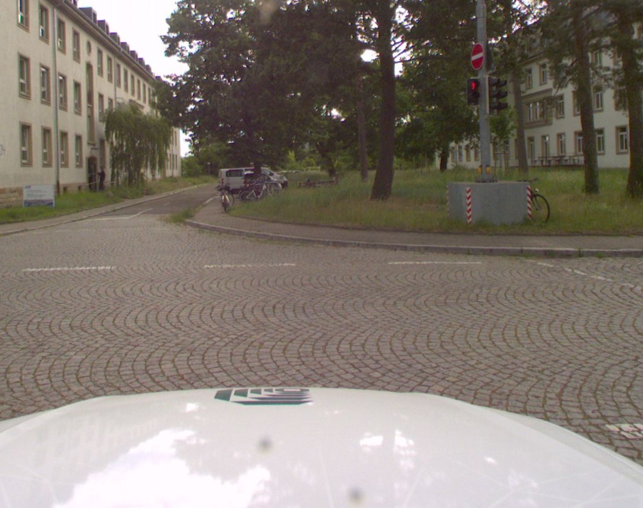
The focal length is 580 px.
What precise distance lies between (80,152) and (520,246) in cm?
3320

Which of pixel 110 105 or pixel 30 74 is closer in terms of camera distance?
pixel 30 74

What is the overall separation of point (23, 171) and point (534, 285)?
88.4ft

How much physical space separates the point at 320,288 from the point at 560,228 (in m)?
7.29

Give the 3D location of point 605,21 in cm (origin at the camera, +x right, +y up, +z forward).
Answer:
(697, 574, 1466)

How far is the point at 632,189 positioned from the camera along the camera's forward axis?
730 inches

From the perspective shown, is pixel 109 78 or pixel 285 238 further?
pixel 109 78

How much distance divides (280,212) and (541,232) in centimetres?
759

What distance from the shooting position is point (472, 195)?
13.3 m

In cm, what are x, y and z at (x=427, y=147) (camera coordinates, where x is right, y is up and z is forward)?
(926, 965, 5306)

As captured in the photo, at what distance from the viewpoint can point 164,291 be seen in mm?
7236

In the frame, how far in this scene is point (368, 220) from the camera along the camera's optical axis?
1485cm

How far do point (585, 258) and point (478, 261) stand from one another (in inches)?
73.7

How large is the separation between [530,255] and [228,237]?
6.50 m

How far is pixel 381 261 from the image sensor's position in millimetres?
9624

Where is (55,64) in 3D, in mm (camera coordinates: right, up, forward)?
(-15704, 10927, 31382)

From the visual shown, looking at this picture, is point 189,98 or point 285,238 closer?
point 285,238

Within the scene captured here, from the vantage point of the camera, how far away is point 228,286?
752cm

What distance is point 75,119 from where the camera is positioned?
3550 cm

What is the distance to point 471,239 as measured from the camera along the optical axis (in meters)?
12.3

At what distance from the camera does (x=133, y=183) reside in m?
42.3

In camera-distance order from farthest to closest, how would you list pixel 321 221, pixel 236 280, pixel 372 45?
1. pixel 372 45
2. pixel 321 221
3. pixel 236 280

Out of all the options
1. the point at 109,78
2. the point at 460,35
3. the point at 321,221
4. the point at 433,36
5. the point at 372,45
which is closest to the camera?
the point at 321,221
